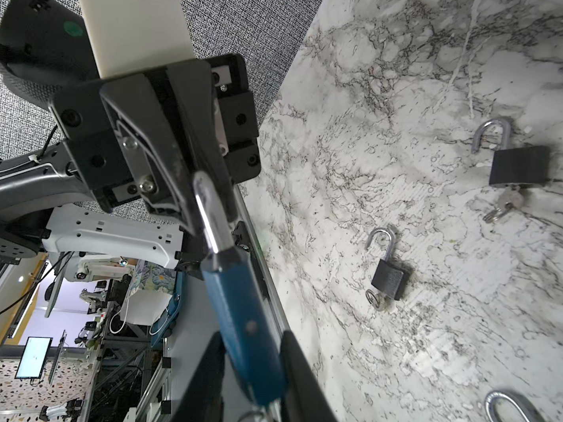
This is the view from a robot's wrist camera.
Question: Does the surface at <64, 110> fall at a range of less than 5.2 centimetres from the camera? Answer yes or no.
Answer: No.

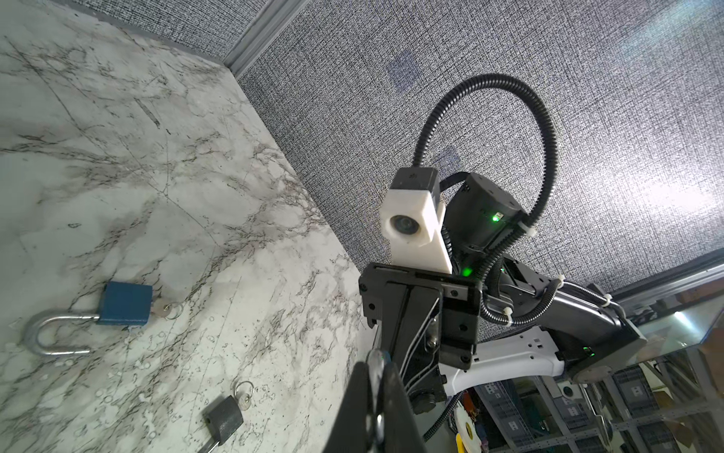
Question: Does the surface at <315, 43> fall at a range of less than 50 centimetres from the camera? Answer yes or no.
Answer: No.

